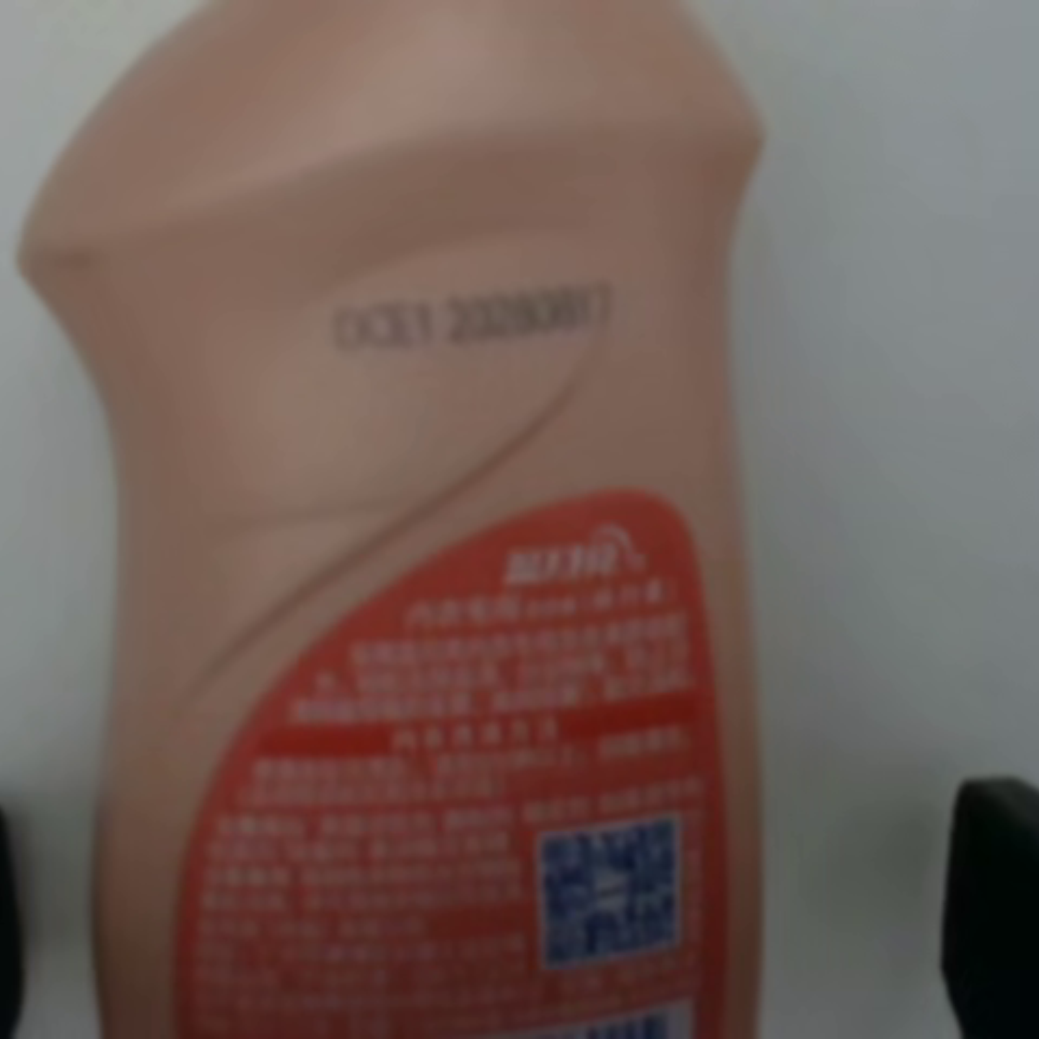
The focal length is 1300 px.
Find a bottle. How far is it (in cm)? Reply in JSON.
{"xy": [382, 265], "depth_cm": 9.0}
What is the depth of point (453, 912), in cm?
9.8
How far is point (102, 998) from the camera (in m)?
0.11
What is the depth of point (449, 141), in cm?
9.0
